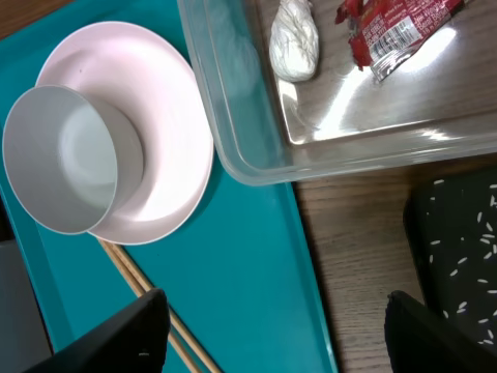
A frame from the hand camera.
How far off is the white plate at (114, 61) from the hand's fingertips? approx. 28.1 cm
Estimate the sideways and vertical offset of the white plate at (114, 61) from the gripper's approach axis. 14.3 cm left; 4.8 cm up
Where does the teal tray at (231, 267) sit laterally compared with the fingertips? 4.0 cm left
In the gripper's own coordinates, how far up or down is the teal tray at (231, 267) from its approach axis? 11.8 cm down
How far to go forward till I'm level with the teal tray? approx. 16.8 cm
